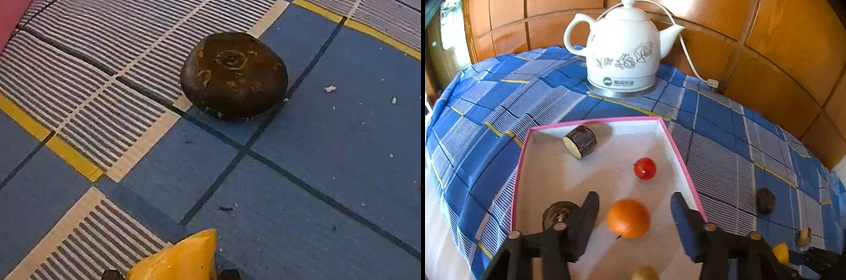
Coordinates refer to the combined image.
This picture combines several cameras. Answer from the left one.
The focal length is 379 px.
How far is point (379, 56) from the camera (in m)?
0.171
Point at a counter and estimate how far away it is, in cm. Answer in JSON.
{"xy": [362, 181], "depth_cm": 14.0}
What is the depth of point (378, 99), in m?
0.158
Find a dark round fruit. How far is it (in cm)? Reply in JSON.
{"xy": [234, 74], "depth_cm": 14.9}
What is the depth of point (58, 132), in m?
0.173
